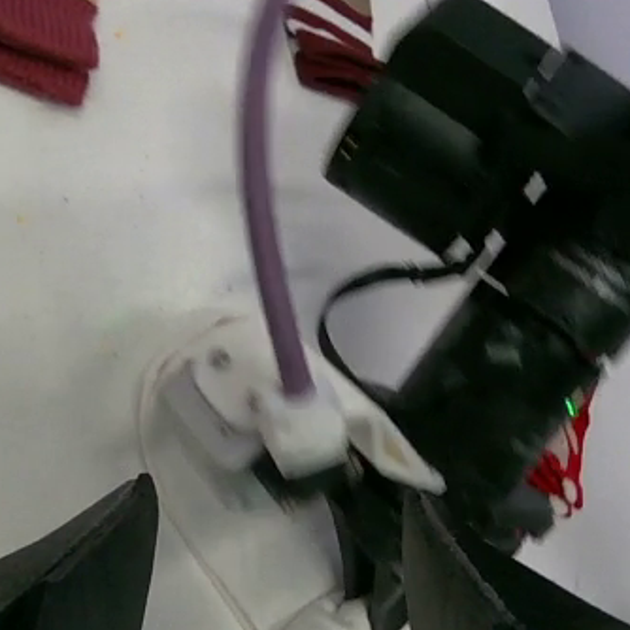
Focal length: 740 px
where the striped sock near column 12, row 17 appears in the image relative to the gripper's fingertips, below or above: above
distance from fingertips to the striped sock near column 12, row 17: 22.9 cm
